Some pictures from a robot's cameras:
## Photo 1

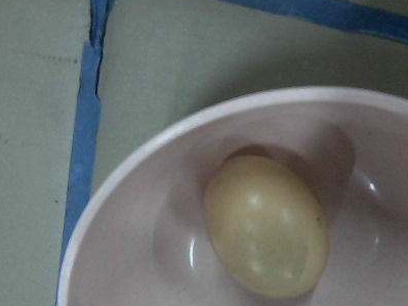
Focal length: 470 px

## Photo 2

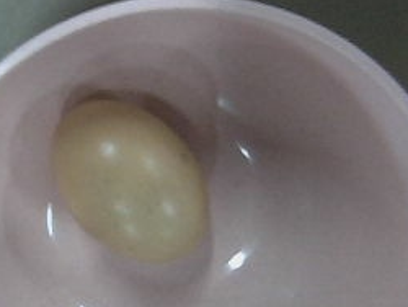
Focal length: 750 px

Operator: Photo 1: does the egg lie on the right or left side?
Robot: right
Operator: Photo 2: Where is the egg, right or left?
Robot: left
